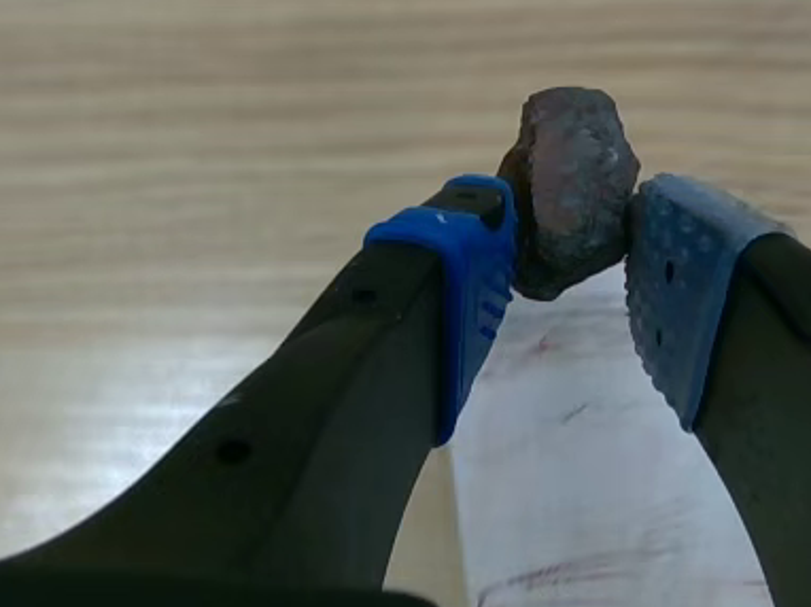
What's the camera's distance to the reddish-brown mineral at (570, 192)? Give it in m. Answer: 0.143
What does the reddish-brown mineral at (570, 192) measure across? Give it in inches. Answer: 0.8
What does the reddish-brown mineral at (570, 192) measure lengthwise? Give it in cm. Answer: 3.4
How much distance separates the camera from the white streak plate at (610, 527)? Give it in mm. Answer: 166
